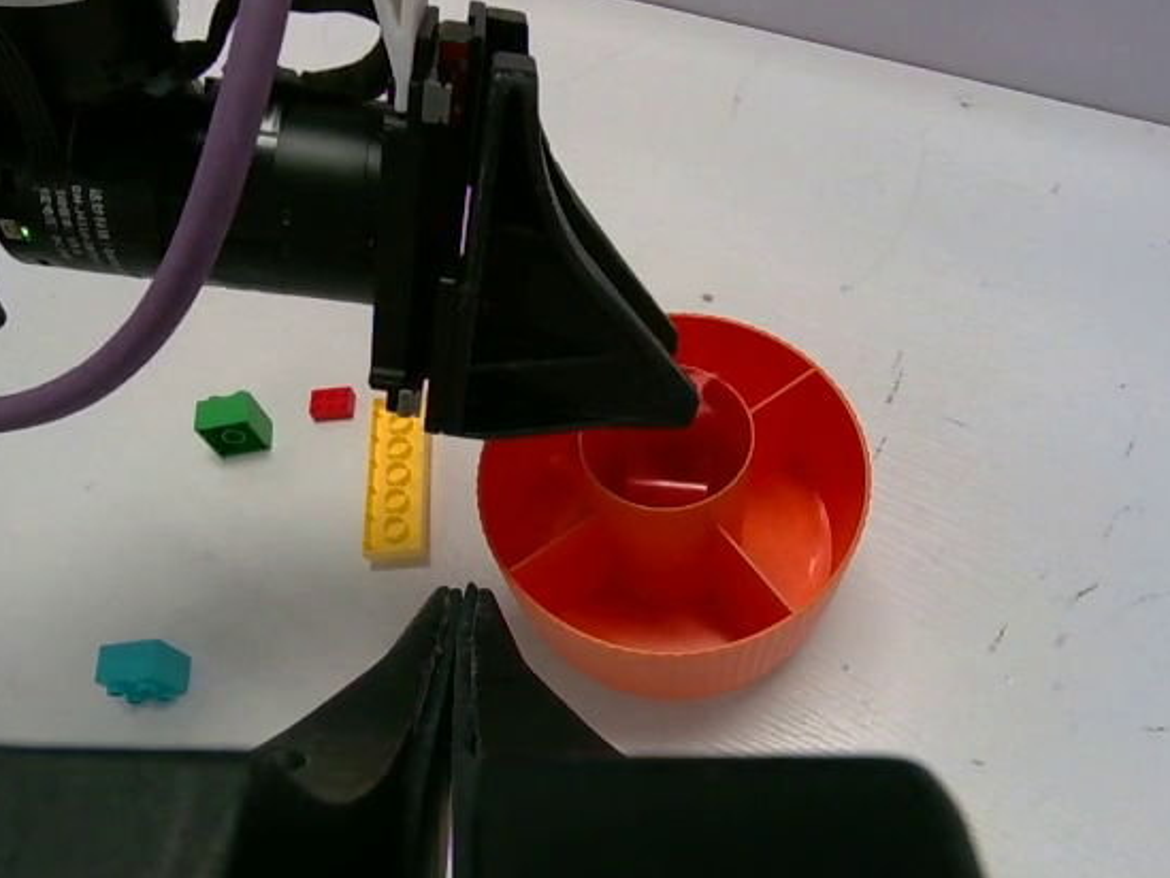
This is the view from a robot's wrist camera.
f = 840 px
Q1. Considering only horizontal position, should the small red lego at <331, 405> be moved right or left to be centred in the frame?
A1. right

Q2. The green lego at <231, 423> needs to end up where the small red lego at <331, 405> is; how far left/right, up/down and forward/back should it go by the camera's axes?
A2. right: 5.1 centimeters; up: 1.2 centimeters; forward: 2.1 centimeters

Q3. Does the width of the green lego at <231, 423> fall short of 2 centimeters? Write 1 for yes and 0 for no.
A3. 0

